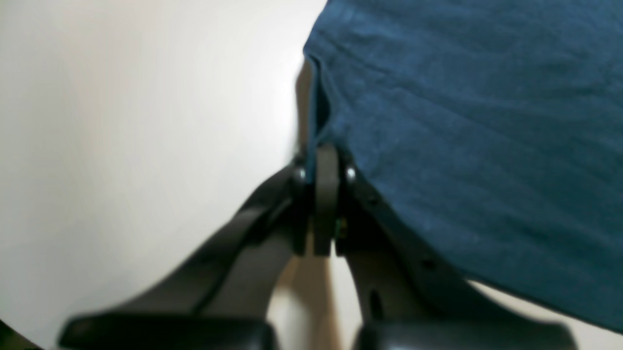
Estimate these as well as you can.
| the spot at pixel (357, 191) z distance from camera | 9 centimetres |
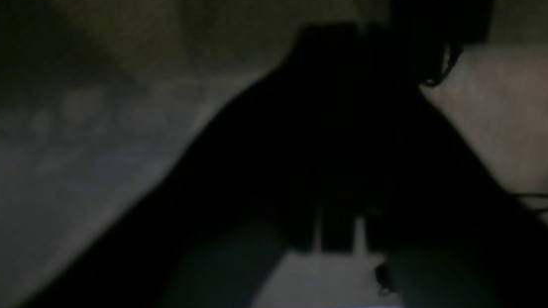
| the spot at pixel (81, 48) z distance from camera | 75 centimetres |
